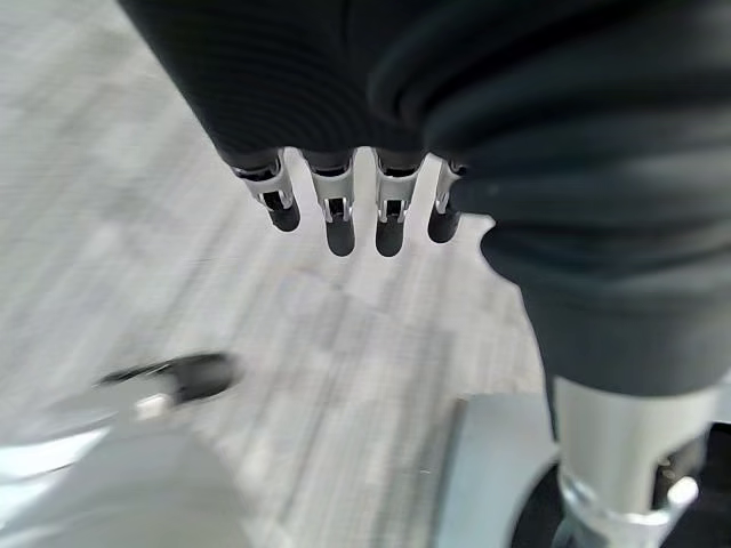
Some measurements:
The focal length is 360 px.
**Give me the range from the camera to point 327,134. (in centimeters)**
About 8.0 cm.

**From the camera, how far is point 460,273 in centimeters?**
About 88.1 cm.

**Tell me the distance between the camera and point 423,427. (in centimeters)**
About 72.1 cm.

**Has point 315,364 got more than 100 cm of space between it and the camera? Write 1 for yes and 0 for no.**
0

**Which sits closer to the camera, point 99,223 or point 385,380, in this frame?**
Point 99,223.

